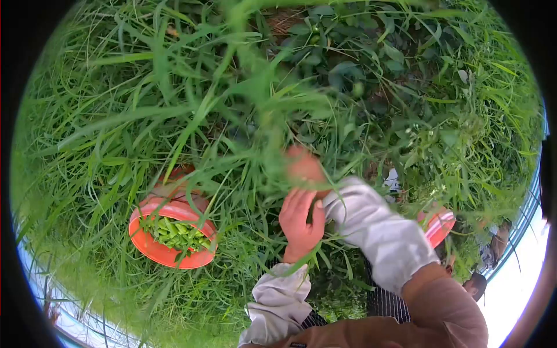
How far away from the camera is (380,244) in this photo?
24.9 centimetres

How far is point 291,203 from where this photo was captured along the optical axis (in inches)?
12.20

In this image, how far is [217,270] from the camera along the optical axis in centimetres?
93.0

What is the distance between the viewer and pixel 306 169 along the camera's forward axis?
39.8 cm

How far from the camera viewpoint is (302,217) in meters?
0.288

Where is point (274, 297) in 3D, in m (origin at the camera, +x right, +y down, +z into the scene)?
(-0.014, 0.241, 0.311)

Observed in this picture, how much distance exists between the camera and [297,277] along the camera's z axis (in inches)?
12.73

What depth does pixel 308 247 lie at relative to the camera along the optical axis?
32.0cm

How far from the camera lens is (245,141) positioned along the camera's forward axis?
415mm

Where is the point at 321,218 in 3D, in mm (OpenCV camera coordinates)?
(71, 68, 308)

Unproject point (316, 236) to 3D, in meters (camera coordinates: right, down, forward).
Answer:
(0.065, 0.102, 0.312)

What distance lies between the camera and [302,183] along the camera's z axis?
1.059 feet
